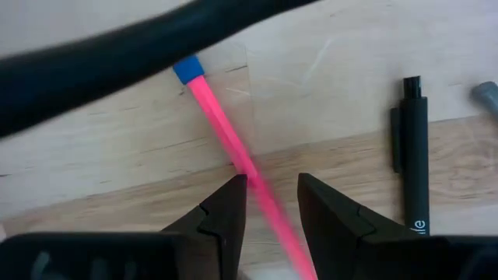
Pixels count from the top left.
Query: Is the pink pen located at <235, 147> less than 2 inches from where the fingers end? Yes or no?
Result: yes
